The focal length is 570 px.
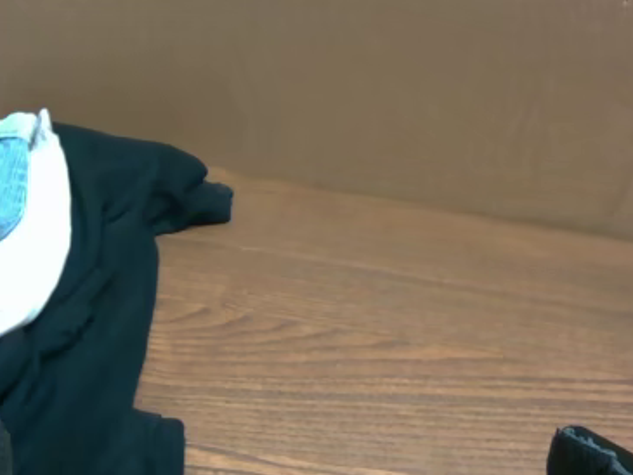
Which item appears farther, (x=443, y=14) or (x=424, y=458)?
(x=443, y=14)

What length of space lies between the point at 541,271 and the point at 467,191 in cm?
12.5

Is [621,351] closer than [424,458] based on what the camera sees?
No

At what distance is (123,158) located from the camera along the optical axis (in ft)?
1.612

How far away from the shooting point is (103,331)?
0.332 m

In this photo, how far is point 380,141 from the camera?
596 millimetres

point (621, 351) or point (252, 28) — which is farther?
point (252, 28)

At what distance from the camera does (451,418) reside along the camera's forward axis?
0.352m

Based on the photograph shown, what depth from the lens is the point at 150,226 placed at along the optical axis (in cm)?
45.0

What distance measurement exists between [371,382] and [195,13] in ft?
1.226

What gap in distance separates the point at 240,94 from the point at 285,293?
0.236 m

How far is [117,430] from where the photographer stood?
0.265 metres

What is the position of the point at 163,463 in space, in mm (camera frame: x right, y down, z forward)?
(-73, 108, 261)

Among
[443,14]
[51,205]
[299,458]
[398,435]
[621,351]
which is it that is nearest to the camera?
[299,458]

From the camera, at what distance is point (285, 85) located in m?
0.563

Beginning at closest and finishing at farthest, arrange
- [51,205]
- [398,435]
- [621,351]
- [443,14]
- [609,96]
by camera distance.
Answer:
[398,435], [51,205], [621,351], [443,14], [609,96]

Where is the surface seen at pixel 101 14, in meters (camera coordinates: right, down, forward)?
(-0.204, -0.211, 0.523)

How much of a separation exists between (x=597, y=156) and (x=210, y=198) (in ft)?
1.347

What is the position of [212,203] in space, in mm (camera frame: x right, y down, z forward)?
(-95, -31, 508)

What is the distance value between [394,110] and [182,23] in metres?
0.223

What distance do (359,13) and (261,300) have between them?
289 mm

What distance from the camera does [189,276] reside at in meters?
0.425

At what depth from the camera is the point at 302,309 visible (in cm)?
41.9
